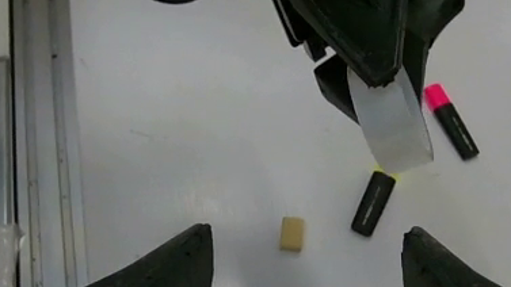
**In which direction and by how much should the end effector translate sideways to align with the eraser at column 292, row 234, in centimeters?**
It comes to 3.0 cm left.

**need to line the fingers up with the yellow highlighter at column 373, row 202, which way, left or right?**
Right, judging by the image.

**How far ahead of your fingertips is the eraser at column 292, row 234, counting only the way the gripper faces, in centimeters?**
21.4 cm or so.

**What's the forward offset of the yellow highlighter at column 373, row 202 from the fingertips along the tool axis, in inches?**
10.2 in in the pointing direction.

